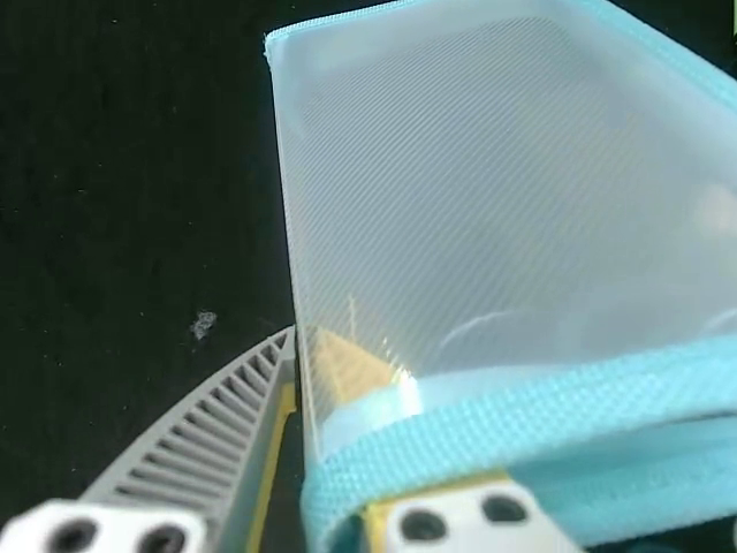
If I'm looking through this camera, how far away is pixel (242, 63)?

Approximately 26.7 cm.

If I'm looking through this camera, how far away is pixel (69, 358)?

Approximately 24.8 cm.

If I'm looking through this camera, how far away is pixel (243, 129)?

Approximately 26.2 cm.

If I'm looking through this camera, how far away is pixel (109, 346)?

Approximately 24.9 cm.

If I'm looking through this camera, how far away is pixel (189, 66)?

Approximately 26.6 cm.

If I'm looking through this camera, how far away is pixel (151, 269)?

Approximately 25.2 cm.

